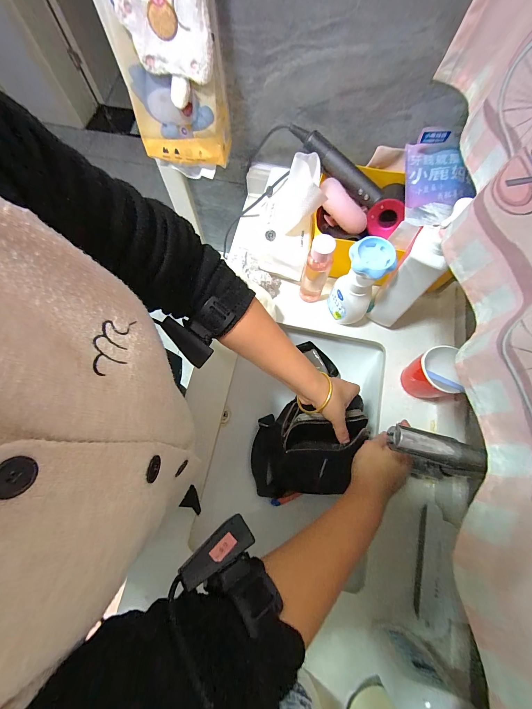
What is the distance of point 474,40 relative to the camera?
13.73 inches

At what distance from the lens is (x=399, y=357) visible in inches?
22.18

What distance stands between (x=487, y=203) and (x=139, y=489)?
37.7 cm

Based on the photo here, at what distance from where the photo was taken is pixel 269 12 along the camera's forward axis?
1.386ft

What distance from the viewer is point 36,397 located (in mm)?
148

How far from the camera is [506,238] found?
243 millimetres

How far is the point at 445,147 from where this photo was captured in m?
0.49

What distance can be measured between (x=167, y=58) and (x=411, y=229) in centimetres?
48.5

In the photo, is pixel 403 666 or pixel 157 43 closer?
pixel 403 666

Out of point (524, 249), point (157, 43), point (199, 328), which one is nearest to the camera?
point (524, 249)

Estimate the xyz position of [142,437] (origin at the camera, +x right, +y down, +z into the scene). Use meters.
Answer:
(-0.095, 0.064, 0.213)

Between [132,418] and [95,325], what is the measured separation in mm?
72

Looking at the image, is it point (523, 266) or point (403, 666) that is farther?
point (403, 666)

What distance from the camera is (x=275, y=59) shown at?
474 millimetres

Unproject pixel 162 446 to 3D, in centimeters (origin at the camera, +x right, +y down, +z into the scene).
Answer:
(-8.9, 7.9, 24.0)

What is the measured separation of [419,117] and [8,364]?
2.313 ft

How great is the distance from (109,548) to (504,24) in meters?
0.64

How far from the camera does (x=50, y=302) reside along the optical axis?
6.80 inches

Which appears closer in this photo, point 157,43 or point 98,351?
point 98,351

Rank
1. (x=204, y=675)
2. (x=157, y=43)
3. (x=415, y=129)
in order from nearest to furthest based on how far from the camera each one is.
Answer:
1. (x=204, y=675)
2. (x=157, y=43)
3. (x=415, y=129)

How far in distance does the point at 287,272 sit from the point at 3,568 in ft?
1.80

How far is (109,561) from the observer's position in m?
0.18

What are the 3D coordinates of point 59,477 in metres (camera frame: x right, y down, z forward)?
(-0.122, 0.073, 0.164)
